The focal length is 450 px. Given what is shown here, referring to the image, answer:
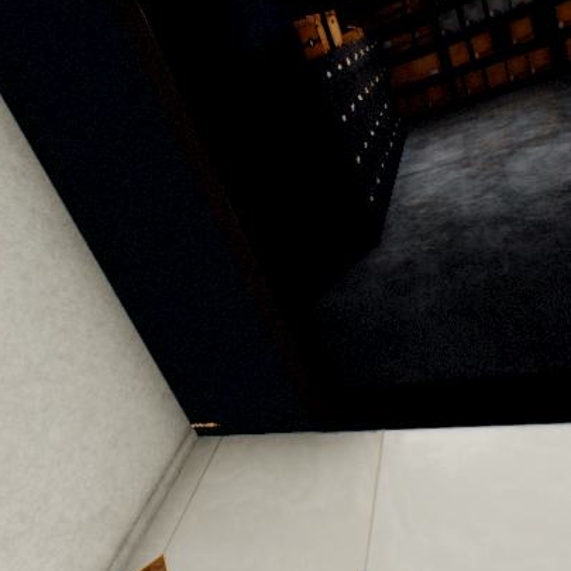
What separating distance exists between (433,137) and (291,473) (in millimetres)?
4512

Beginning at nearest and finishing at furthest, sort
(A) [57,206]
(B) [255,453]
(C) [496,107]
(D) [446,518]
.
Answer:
(D) [446,518] < (A) [57,206] < (B) [255,453] < (C) [496,107]

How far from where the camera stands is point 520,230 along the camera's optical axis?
2666mm

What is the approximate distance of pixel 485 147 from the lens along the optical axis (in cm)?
417

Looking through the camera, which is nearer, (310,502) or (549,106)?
(310,502)

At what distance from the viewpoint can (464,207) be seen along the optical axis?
322cm

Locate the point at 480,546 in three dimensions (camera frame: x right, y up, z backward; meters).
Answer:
(0.53, -0.70, -1.36)

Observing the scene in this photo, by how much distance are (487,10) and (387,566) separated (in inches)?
243

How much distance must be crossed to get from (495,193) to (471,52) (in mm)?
3467

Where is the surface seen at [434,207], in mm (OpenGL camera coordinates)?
(1139, 614, -3417)

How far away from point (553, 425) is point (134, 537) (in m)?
1.54

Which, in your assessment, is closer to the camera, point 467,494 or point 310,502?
point 467,494

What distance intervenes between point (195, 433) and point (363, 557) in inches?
39.1

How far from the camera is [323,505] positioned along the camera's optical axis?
1650 mm

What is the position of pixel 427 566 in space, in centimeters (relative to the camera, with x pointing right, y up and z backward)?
(39, -76, -137)

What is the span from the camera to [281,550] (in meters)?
1.57

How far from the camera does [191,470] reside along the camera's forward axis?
2040 millimetres

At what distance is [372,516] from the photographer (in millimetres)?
1547

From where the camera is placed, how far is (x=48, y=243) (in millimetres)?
1635

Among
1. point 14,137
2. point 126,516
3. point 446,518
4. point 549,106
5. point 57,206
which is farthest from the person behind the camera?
point 549,106

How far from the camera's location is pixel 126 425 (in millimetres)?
1852

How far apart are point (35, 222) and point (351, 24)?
222 inches

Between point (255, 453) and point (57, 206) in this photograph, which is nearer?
point (57, 206)
